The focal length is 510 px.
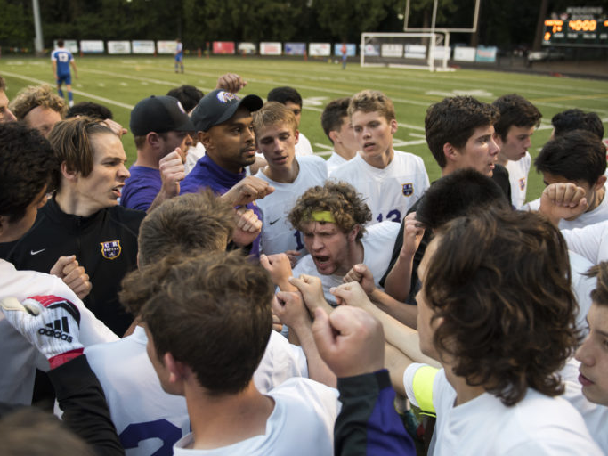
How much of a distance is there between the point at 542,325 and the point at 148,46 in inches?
2249

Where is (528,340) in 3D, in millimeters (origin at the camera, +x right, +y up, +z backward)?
(608, -306, -1390)

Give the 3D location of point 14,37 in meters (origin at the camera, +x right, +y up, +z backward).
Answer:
(-29.17, 19.16, -50.68)

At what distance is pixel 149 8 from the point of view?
59.1 metres

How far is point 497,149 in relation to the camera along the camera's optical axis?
386 cm

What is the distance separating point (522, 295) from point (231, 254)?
2.85ft

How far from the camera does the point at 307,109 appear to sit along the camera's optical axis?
17302mm

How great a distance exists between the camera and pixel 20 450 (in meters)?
0.86

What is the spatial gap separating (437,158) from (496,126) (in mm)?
1391

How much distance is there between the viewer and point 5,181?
1921mm

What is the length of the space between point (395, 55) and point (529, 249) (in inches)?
1594

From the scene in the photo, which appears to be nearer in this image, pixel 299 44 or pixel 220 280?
pixel 220 280

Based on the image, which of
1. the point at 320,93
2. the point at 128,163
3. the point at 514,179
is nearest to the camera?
the point at 514,179

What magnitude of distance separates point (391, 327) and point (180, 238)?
1157 millimetres

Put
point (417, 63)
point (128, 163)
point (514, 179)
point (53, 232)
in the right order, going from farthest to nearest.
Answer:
1. point (417, 63)
2. point (128, 163)
3. point (514, 179)
4. point (53, 232)

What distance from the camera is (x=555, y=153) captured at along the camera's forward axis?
3.68 metres

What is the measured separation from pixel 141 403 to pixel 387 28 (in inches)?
2597

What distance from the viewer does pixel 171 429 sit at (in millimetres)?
1876

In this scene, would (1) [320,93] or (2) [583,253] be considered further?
(1) [320,93]

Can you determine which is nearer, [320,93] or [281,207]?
[281,207]

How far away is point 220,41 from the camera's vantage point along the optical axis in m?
58.6

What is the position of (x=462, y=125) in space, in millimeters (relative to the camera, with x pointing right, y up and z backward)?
(1164, 756, -3757)

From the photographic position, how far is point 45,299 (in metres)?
1.73
